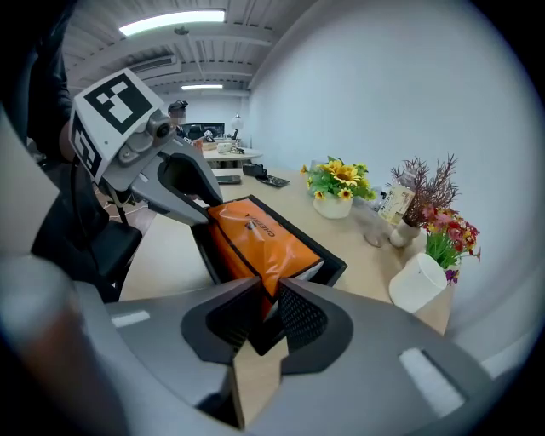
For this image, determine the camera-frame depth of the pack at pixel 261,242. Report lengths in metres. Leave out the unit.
0.130
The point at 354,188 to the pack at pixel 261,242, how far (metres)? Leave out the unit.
0.299
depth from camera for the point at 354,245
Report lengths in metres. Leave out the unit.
0.293
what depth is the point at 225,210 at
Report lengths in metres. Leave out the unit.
0.163
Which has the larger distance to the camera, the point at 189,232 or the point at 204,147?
point at 204,147
